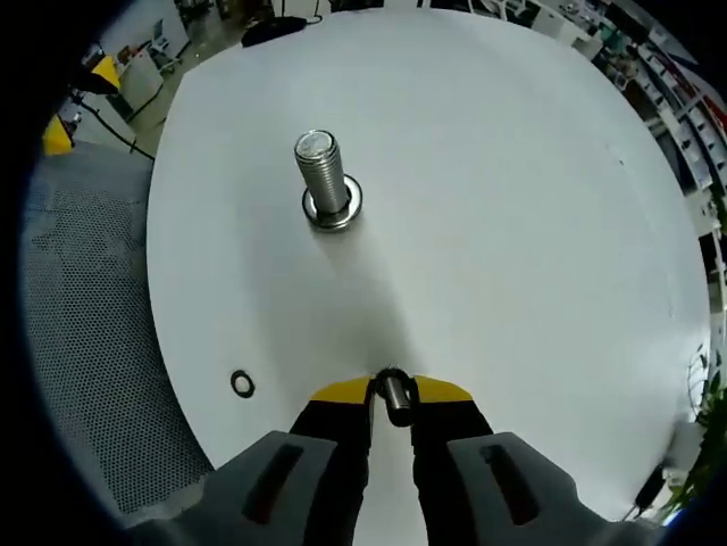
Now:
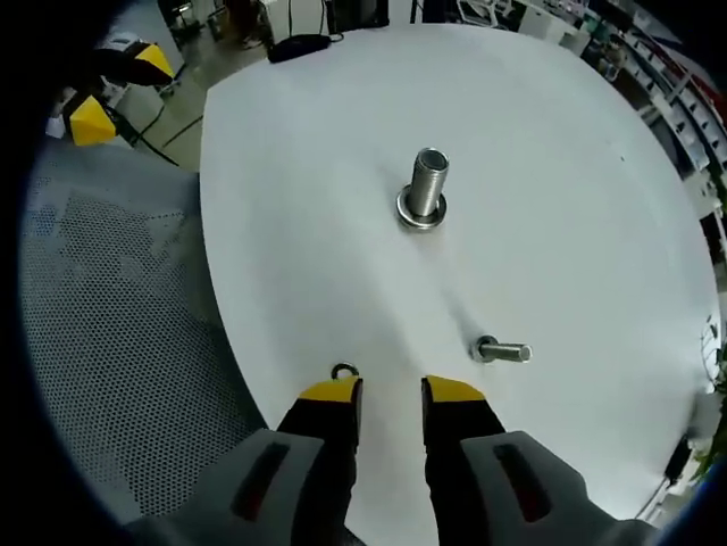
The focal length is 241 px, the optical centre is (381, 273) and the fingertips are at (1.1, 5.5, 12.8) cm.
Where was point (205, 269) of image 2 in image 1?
[144, 263]
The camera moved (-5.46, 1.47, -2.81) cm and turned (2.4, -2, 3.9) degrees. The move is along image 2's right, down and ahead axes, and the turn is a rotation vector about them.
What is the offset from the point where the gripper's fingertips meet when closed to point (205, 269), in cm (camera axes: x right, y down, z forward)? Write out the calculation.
In image 1: (144, 263)
Lens distortion: too large to triangulate
Depth ≈ 18.4 cm
Right of the camera ≈ -16.7 cm
Down from the camera ≈ -0.4 cm
Offset = (right, down, depth) − fingertips = (-16.7, -0.4, 18.4) − (1.1, 5.5, 12.8) = (-17.8, -5.9, 5.6) cm
If I closed now, would that point be between the fingertips? no
